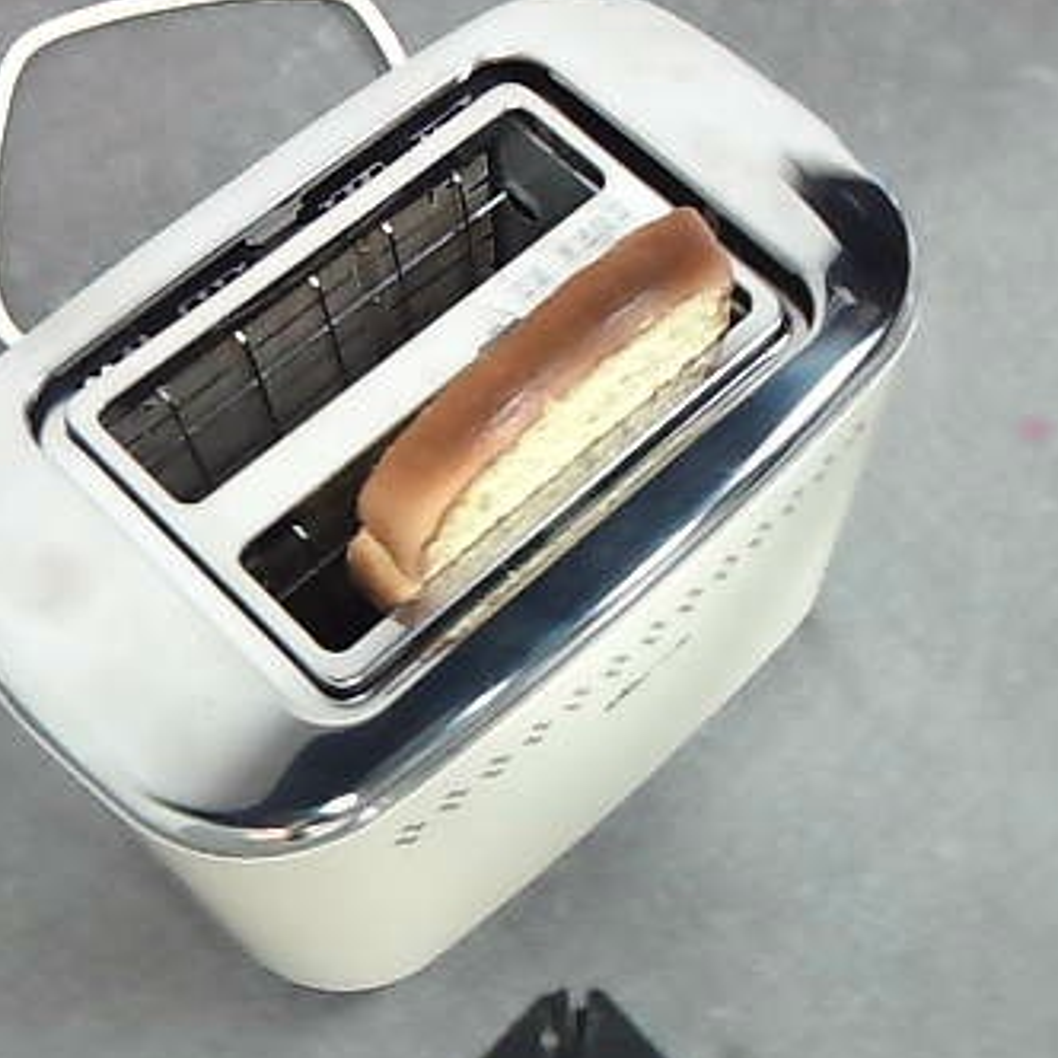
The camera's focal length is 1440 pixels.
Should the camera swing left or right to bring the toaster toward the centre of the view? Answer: left
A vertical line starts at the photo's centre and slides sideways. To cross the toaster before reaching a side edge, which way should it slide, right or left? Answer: left
